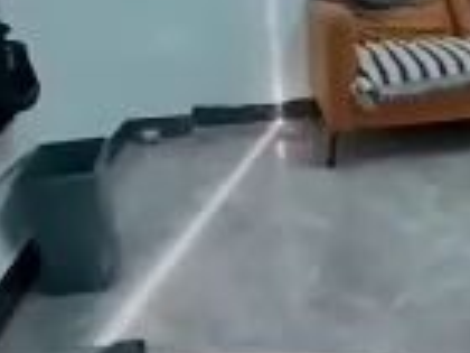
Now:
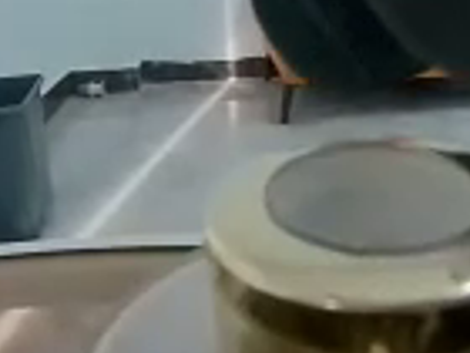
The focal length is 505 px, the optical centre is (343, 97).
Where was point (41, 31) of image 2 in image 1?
[102, 83]
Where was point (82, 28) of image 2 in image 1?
[139, 75]
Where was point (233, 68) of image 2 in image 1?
[280, 110]
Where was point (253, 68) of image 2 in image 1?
[299, 110]
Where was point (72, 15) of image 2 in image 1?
[130, 66]
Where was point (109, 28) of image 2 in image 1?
[163, 74]
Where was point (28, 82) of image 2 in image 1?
[95, 146]
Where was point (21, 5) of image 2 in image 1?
[85, 62]
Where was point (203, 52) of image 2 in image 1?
[251, 95]
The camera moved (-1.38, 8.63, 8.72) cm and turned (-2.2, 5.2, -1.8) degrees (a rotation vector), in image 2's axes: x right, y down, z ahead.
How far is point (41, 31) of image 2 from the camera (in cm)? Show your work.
Match in image 1: (102, 83)
Lens distortion: too large to triangulate
Depth ≈ 160.3 cm
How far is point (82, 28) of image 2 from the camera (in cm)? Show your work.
Match in image 1: (139, 75)
Lens distortion: too large to triangulate
Depth ≈ 198.3 cm
